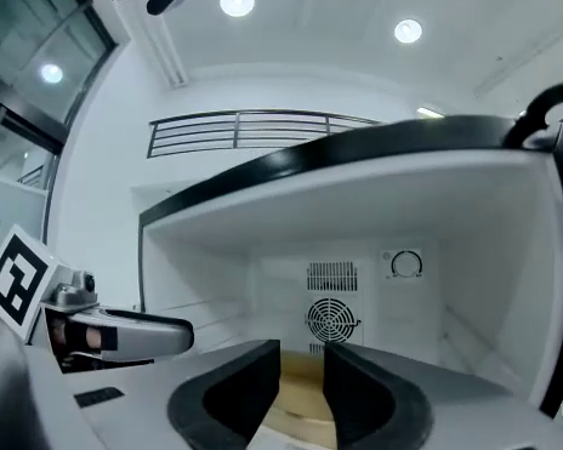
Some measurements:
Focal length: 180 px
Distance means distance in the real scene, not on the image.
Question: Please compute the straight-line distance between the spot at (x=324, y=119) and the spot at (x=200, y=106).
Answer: 2.3 metres

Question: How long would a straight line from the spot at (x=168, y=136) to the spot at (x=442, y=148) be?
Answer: 4.0 metres

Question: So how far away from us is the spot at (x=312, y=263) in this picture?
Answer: 0.3 metres

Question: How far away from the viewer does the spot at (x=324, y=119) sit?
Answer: 3.0 metres

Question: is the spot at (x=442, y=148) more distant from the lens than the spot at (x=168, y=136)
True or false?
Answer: false

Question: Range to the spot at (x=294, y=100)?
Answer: 3.1 metres

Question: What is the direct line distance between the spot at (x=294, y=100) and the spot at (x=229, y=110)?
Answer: 1.1 metres

